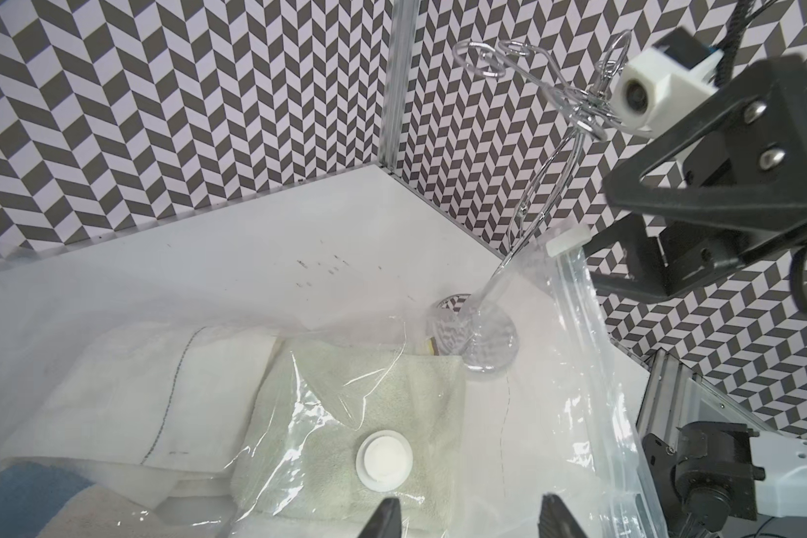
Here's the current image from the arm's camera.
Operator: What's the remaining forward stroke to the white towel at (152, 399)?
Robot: Something like 18.5 cm.
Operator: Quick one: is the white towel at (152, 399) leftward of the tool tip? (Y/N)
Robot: Y
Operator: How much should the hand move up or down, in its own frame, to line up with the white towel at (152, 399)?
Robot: It's 12.9 cm down in the gripper's frame.
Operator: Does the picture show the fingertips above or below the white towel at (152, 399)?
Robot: In the picture, the fingertips are below the white towel at (152, 399).
